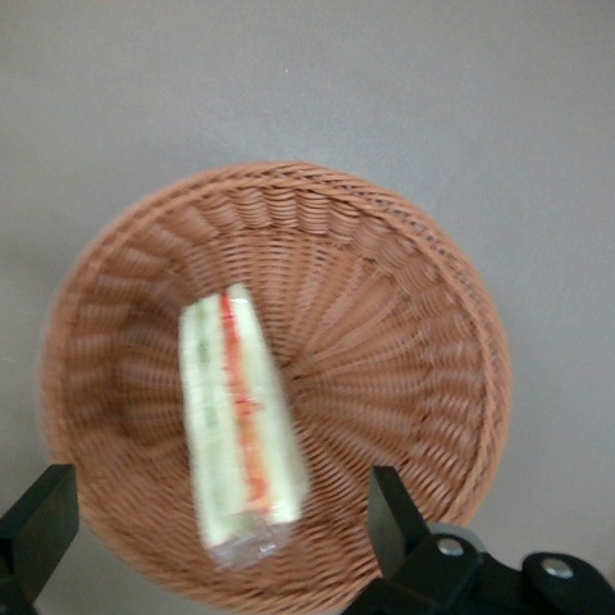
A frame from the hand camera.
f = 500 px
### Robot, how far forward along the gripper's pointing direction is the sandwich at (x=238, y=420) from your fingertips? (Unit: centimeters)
10.3 centimeters forward.

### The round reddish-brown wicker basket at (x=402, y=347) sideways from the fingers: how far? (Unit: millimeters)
108 millimeters right, approximately.

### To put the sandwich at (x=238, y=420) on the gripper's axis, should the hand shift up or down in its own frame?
Go down.

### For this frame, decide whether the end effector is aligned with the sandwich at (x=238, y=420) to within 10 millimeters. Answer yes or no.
No

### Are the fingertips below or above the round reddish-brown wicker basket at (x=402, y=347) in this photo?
In the photo, the fingertips are below the round reddish-brown wicker basket at (x=402, y=347).

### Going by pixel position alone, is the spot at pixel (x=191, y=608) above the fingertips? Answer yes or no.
No.

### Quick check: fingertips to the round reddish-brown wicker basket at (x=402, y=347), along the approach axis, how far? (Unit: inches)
Around 7.0 inches forward.

